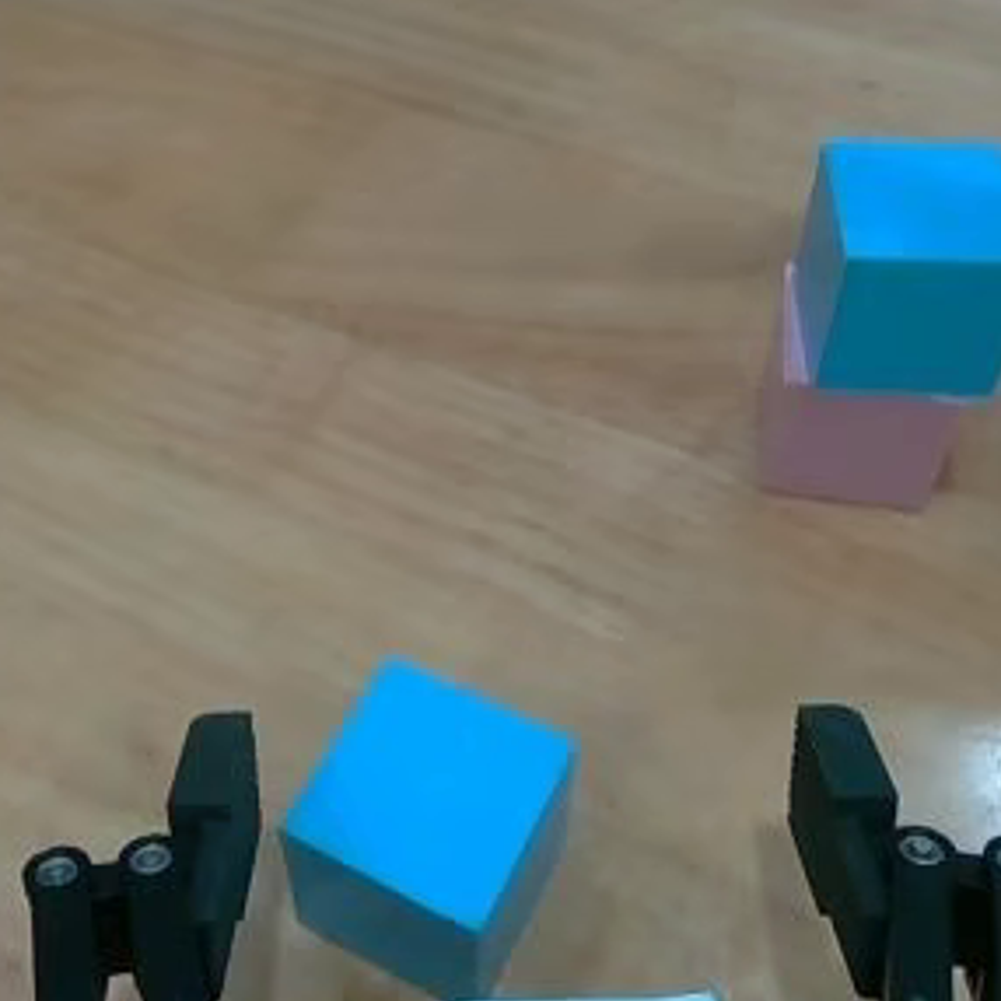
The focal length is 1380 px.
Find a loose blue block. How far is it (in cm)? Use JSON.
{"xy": [428, 827], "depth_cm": 17.7}
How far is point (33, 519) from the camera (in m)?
0.251
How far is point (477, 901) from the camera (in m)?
0.170
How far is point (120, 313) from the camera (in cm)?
28.7
